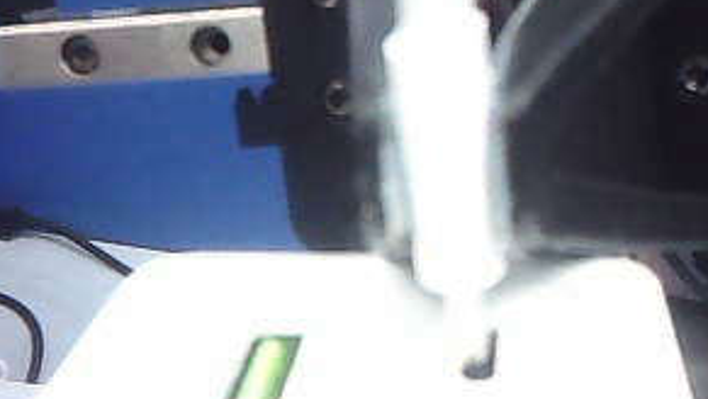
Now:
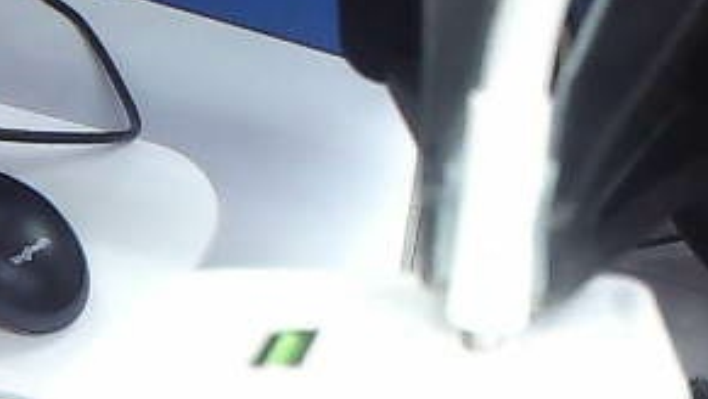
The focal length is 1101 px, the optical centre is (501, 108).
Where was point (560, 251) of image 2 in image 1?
moved
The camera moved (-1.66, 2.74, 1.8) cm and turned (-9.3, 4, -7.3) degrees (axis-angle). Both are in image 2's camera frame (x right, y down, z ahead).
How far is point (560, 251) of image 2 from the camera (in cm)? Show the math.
Match in image 1: it moved, so can't triangulate
Estimated depth ≈ 9.2 cm
